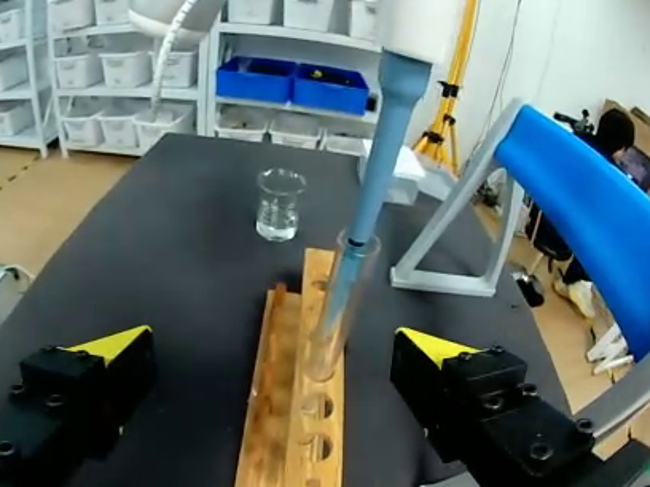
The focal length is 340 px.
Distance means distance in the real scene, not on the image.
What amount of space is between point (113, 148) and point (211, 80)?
0.856 m

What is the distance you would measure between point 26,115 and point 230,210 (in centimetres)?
291.5

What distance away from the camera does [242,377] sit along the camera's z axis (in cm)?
30.0

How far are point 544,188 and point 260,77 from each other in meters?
1.691

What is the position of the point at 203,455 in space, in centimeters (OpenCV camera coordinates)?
(-9.4, 18.3, 22.9)

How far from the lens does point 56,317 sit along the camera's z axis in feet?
0.927

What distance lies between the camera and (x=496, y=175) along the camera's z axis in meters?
2.534

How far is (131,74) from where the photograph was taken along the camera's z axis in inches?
62.68

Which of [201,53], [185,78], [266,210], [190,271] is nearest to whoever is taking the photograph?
[190,271]

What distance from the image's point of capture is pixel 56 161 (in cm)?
182.1

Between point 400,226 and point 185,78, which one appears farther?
point 185,78

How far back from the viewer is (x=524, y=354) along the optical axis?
37.5 cm

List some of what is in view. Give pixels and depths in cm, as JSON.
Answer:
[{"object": "test tube", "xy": [332, 304], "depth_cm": 17.6}]

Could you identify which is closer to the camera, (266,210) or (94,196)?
(266,210)

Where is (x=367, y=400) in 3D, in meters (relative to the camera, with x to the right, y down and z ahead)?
(0.046, 0.155, 0.306)

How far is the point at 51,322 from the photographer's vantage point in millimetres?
276

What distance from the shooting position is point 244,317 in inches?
14.09

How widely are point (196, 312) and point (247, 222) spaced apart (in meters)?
0.183
